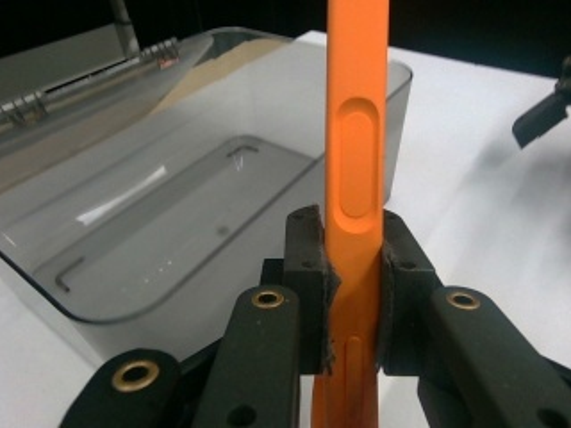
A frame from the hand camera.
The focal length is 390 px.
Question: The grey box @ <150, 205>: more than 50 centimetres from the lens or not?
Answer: No.

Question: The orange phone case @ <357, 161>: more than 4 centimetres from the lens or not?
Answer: Yes.

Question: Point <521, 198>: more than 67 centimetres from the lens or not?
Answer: No.

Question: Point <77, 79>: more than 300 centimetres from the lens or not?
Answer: No.

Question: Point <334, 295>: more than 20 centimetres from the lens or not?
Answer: No.

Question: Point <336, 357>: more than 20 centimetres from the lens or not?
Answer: No.

